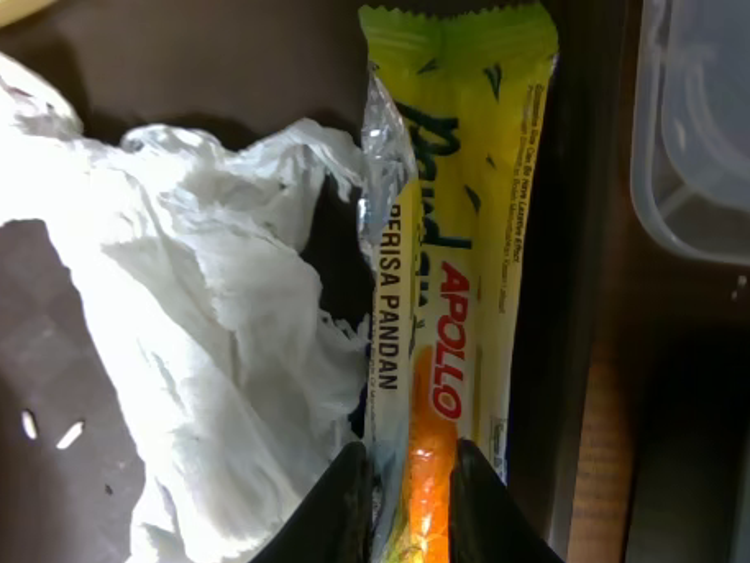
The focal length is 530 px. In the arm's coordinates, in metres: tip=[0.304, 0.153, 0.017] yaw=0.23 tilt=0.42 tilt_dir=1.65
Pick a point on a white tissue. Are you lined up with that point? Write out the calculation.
White tissue: pixel (176, 215)
Going straight down, the gripper lands at: (402, 488)
Gap right in the picture ≈ -0.042 m
Gap up in the picture ≈ 0.049 m
Picture right, in the arm's axes = (cos(yaw), sin(yaw)) = (cos(0.23), sin(0.23)) = (0.974, 0.228)
Picture up, in the arm's axes = (-sin(yaw), cos(yaw)) = (-0.228, 0.974)
Move = gap right · picture right + gap up · picture up = -0.042 · (0.974, 0.228) + 0.049 · (-0.228, 0.974) = (-0.052, 0.038) m
New position = tip + move = (0.304, 0.153) + (-0.052, 0.038) = (0.252, 0.191) m
Length of the move = √((-0.052)² + 0.038²) = 0.064 m
Lined up (within 0.02 m)? 0.064 ≥ 0.02, so no
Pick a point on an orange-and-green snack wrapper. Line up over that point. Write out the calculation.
Orange-and-green snack wrapper: pixel (465, 66)
Going straight down, the gripper lands at: (402, 488)
Gap right in the picture ≈ 0.011 m
Gap up in the picture ≈ 0.079 m
Picture right, in the arm's axes = (cos(yaw), sin(yaw)) = (cos(0.23), sin(0.23)) = (0.974, 0.228)
Picture up, in the arm's axes = (-sin(yaw), cos(yaw)) = (-0.228, 0.974)
Move = gap right · picture right + gap up · picture up = 0.011 · (0.974, 0.228) + 0.079 · (-0.228, 0.974) = (-0.007, 0.079) m
New position = tip + move = (0.304, 0.153) + (-0.007, 0.079) = (0.297, 0.232) m
Length of the move = √((-0.007)² + 0.079²) = 0.079 m
Lined up already (within 0.02 m)? 0.079 ≥ 0.02, so no
